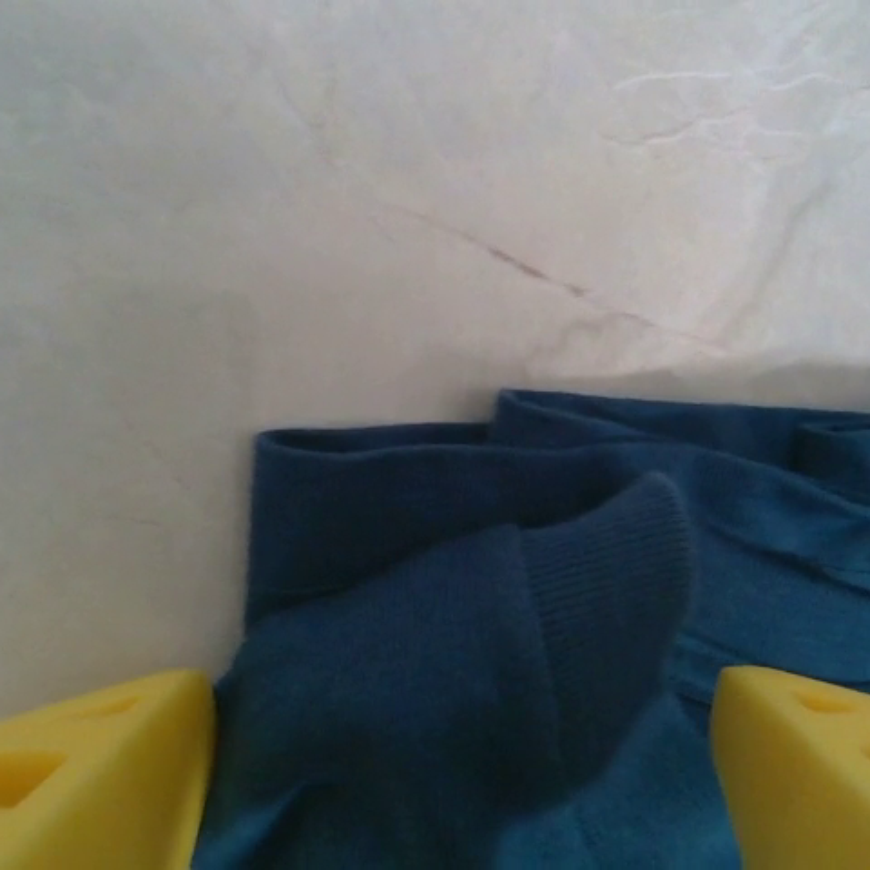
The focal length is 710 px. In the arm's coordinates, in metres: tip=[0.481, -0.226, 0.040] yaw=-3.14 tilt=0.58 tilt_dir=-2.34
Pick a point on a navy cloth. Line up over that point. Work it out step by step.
Navy cloth: at (486, 651)
Going straight down, the gripper lands at: (463, 706)
Offset right in the image ≈ 0.000 m
Offset up in the image ≈ 0.009 m
Image right, in the arm's axes = (cos(yaw), sin(yaw)) = (cos(-3.14), sin(-3.14)) = (-1.000, -0.002)
Image up, in the arm's axes = (-sin(yaw), cos(yaw)) = (0.002, -1.000)
Move = offset right * image right + offset up * image up = 0.000 * (-1.000, -0.002) + 0.009 * (0.002, -1.000) = (0.000, -0.009) m
New position = tip + move = (0.481, -0.226) + (0.000, -0.009) = (0.481, -0.235) m
Length of the move = sqrt(0.000^2 + (-0.009)^2) = 0.009 m
Lined up before the move (within 0.02 m)? 0.009 < 0.02, so yes
